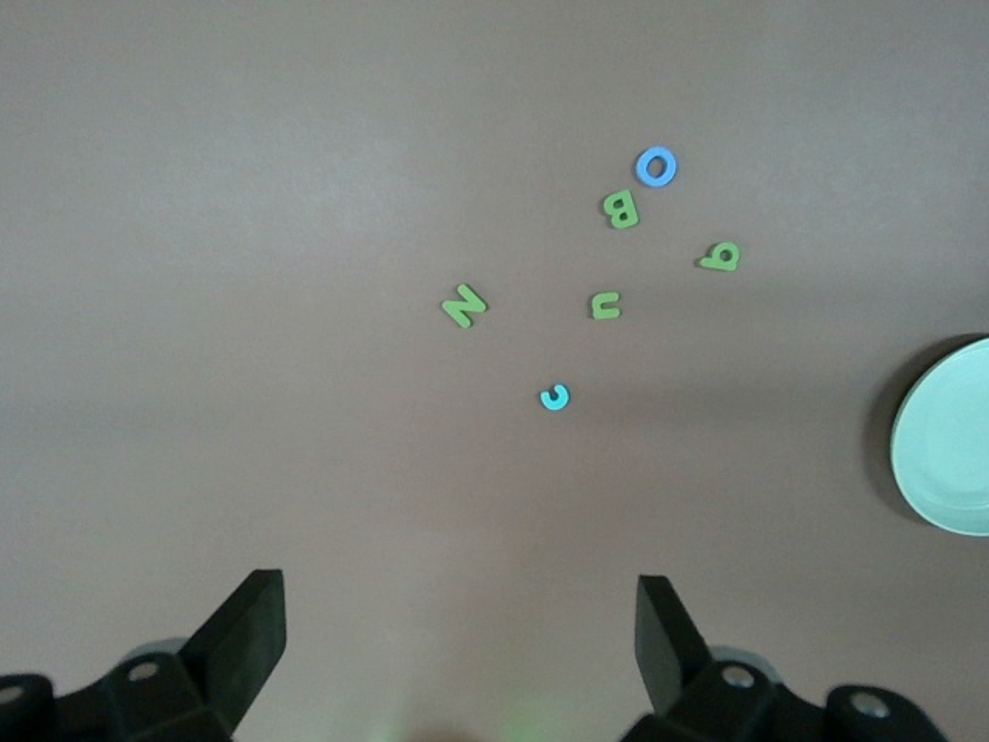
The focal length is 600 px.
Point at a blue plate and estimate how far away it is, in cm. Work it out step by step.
Pixel: (938, 449)
Opposite edges: (940, 362), (940, 526)
Apparent span = 526 − 362 = 164 px
Physical span ≈ 15.9 cm
Depth = focal length × physical span ÷ apparent span = 600 × 15.9 ÷ 164 = 58.2 cm
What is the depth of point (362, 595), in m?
0.629
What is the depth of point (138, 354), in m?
0.572
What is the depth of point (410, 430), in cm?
58.6
